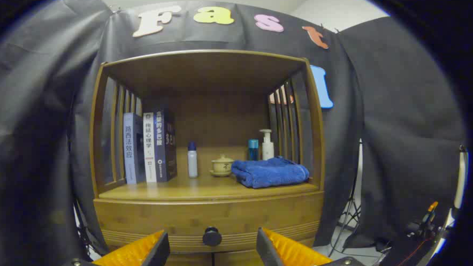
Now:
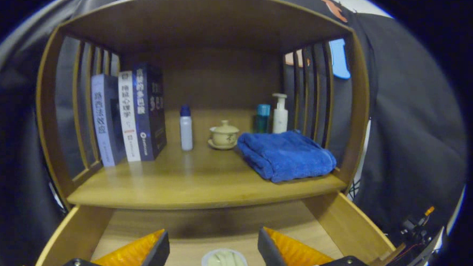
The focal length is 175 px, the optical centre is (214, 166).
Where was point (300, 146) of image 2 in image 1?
[279, 165]
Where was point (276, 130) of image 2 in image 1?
[264, 159]
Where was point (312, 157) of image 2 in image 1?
[285, 169]
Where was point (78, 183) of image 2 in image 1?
[108, 189]
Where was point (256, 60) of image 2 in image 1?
[246, 103]
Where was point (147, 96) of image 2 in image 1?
[164, 133]
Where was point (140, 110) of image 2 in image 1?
[159, 142]
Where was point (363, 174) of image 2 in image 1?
[363, 197]
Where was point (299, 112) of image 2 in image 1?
[281, 143]
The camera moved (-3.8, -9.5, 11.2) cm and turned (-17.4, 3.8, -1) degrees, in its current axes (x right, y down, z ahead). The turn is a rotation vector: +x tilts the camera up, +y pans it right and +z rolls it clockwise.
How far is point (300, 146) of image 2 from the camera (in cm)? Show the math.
In image 1: (279, 165)
Lens distortion: too large to triangulate
Estimated depth ≈ 35.3 cm
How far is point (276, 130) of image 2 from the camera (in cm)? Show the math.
In image 1: (264, 159)
Lens distortion: too large to triangulate
Estimated depth ≈ 50.1 cm
